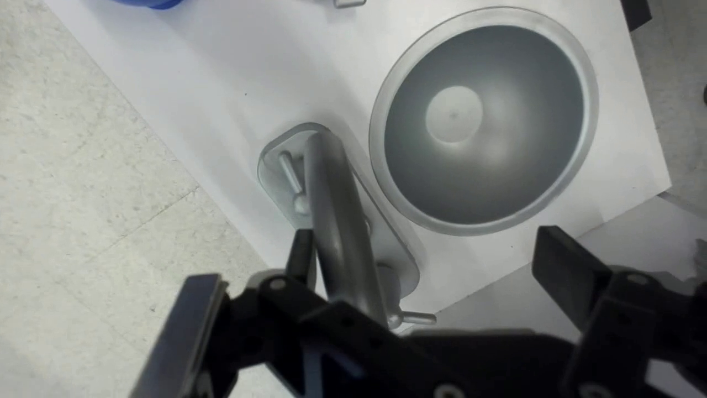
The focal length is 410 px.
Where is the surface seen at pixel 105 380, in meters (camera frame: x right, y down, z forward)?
(-0.547, 0.395, 0.893)

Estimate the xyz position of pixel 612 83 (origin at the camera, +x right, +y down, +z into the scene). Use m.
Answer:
(0.182, -0.083, 0.286)

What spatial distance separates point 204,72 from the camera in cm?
26.0

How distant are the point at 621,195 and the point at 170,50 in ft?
1.127

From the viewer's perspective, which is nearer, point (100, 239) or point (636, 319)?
point (636, 319)

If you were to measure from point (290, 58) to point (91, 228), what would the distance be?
66.1 cm

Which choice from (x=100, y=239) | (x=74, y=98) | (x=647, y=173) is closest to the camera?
(x=647, y=173)

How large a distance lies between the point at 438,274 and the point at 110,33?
0.925 feet

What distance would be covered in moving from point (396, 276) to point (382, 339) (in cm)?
21.2

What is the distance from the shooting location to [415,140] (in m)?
0.292

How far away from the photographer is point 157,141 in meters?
0.696

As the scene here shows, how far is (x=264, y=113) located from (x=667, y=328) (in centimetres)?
23.7

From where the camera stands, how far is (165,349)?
0.089 meters

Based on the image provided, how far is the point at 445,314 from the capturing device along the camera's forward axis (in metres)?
0.335

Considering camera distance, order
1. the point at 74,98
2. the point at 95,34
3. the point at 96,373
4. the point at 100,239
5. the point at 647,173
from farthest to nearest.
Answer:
1. the point at 96,373
2. the point at 100,239
3. the point at 74,98
4. the point at 647,173
5. the point at 95,34

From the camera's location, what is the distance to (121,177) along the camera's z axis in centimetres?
70.9

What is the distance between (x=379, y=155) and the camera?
0.925 feet

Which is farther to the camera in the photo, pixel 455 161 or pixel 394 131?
pixel 455 161

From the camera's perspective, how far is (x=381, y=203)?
0.992ft

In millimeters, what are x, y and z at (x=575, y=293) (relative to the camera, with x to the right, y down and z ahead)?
(73, 31, 133)

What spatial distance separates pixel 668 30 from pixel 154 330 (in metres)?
1.139

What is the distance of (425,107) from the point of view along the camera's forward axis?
0.289 m
